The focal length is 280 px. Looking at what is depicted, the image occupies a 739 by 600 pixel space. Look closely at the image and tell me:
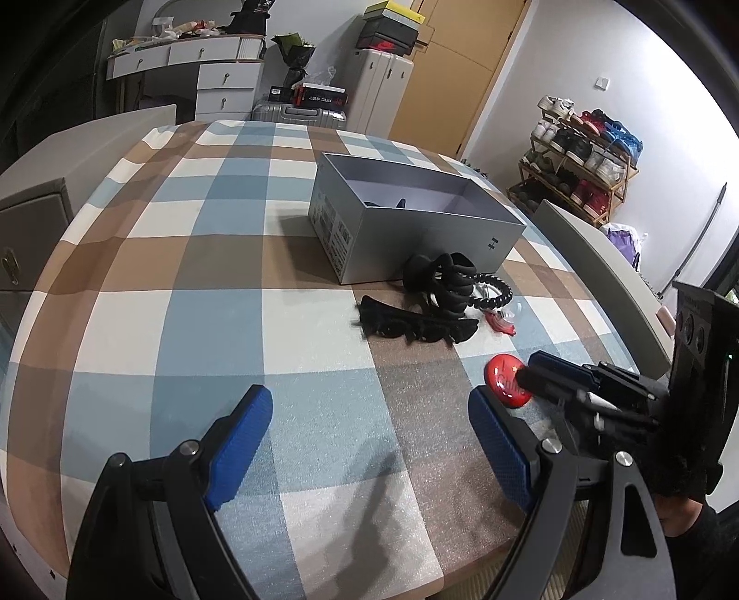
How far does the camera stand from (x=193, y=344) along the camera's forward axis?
0.14m

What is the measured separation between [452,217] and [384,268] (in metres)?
0.06

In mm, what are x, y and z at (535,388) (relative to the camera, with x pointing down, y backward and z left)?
(47, -158, -107)

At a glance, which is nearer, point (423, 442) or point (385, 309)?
point (423, 442)

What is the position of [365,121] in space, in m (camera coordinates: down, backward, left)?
(-1.107, -1.345, 0.030)

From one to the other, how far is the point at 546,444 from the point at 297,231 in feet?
0.75

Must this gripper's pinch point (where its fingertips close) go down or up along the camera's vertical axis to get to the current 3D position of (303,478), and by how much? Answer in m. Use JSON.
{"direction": "down", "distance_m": 0.040}

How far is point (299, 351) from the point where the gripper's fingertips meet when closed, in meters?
0.05

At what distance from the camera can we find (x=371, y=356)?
6.69 inches

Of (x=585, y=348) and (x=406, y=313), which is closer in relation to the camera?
(x=406, y=313)

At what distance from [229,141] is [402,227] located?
0.36 m

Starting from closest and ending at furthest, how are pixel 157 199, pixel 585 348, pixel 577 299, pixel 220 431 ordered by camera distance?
pixel 220 431, pixel 157 199, pixel 585 348, pixel 577 299

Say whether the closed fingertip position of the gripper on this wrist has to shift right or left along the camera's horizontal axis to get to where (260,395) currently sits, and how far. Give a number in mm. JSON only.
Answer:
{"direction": "left", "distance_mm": 43}

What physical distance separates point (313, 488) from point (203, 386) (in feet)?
0.24

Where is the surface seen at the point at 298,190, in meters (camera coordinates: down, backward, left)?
(-0.135, -0.279, 0.077)

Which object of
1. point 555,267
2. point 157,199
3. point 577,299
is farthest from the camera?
point 555,267

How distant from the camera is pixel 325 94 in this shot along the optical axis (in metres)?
1.04

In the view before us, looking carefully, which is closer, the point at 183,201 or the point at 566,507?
the point at 566,507

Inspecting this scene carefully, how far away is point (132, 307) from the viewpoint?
13.5cm

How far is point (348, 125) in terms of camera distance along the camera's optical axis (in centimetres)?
134.2

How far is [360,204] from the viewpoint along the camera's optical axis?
6.26 inches

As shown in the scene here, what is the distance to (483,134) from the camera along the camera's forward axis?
1961mm

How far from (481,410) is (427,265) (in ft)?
0.42

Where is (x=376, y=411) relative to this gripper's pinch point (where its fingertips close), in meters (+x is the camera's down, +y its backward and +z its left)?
(0.016, -0.017, -0.004)

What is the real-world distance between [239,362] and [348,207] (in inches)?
4.53

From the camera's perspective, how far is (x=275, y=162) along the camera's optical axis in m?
0.32

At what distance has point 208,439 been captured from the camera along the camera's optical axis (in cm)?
7.3
